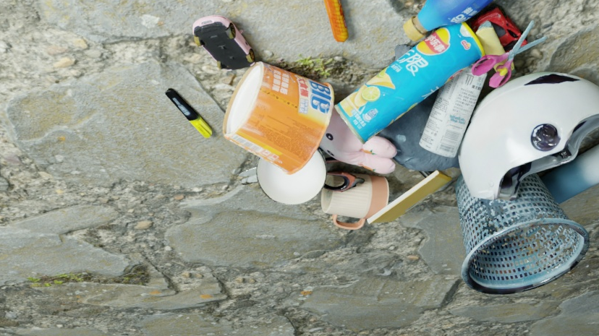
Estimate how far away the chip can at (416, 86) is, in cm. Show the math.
Edges: (347, 125), (474, 32)
Real size parallel to the image plane ≈ 21.9 cm
Size in the image = √((474 − 347)² + (125 − 32)²) = 157 px
Focal length ≈ 660 px
Depth = focal length × real size / size in the image = 660 × 21.9 / 157 = 92.1 cm
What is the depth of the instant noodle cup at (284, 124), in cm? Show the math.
Edges: (232, 94), (324, 134)
Real size parallel to the image plane ≈ 14.5 cm
Size in the image = √((324 − 232)² + (134 − 94)²) = 100 px
Depth = focal length × real size / size in the image = 660 × 14.5 / 100 = 95.7 cm
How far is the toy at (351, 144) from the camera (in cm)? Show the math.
Edges: (326, 129), (394, 168)
Real size parallel to the image plane ≈ 12.6 cm
Size in the image = √((394 − 326)² + (168 − 129)²) = 78 px
Depth = focal length × real size / size in the image = 660 × 12.6 / 78 = 106.6 cm
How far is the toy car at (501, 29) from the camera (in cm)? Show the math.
Edges: (477, 14), (511, 48)
Real size parallel to the image plane ≈ 6.9 cm
Size in the image = √((511 − 477)² + (48 − 14)²) = 48 px
Depth = focal length × real size / size in the image = 660 × 6.9 / 48 = 94.9 cm
